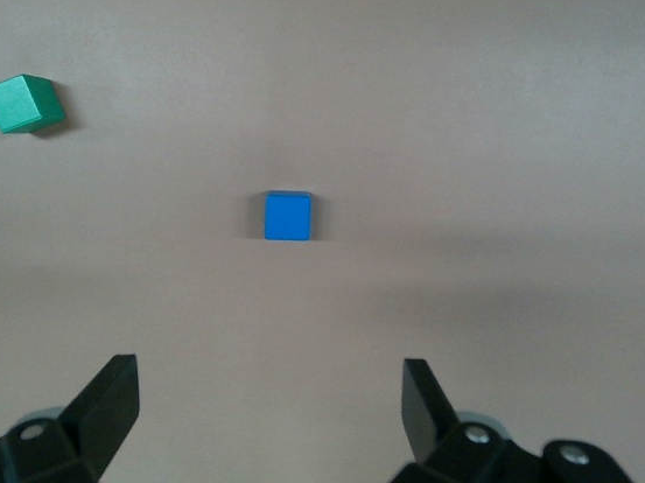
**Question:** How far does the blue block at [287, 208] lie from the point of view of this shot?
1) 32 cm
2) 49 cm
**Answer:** 2) 49 cm

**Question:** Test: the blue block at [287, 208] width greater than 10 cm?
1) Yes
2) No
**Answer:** 2) No

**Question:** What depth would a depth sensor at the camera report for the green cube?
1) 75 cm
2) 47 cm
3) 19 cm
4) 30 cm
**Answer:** 2) 47 cm

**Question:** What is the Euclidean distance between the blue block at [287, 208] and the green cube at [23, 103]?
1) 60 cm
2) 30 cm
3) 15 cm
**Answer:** 2) 30 cm

